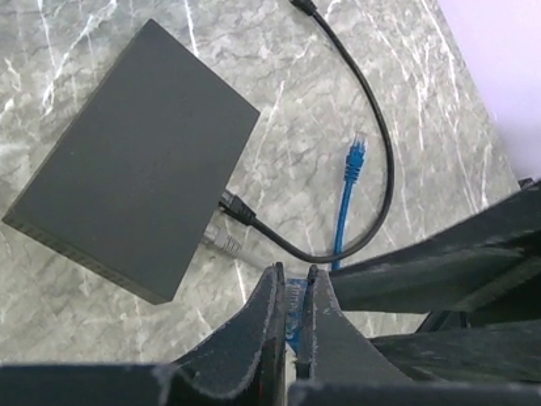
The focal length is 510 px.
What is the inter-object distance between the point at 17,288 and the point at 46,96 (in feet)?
0.380

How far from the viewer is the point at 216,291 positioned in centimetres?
36.0

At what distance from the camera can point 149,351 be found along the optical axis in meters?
0.322

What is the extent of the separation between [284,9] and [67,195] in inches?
11.06

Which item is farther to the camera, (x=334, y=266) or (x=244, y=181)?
(x=334, y=266)

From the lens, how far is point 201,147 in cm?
35.0

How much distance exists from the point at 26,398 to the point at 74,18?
0.356 metres

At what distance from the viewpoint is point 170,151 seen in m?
0.335

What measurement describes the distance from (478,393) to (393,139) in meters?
0.520

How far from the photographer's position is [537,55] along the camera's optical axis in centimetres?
63.0

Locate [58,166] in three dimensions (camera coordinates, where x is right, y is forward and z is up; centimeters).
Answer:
(-11.4, 29.0, 1.9)

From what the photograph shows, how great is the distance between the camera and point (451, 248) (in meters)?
0.156

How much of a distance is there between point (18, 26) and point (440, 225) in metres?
0.427

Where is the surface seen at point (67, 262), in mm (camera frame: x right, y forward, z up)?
(-116, 306, -35)

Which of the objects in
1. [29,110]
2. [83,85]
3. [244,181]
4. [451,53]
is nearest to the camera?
[29,110]

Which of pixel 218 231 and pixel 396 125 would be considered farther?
pixel 396 125

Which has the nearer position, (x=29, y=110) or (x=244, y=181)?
(x=29, y=110)

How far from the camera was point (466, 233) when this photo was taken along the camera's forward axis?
155 millimetres

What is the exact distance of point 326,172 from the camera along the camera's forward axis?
1.502 ft

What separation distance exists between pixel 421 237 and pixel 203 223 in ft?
0.898

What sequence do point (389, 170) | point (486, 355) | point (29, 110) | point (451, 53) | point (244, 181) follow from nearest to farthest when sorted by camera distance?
1. point (486, 355)
2. point (29, 110)
3. point (244, 181)
4. point (389, 170)
5. point (451, 53)

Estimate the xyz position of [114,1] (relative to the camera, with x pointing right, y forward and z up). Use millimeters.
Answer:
(-106, 367, 138)

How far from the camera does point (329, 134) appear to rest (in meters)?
0.472
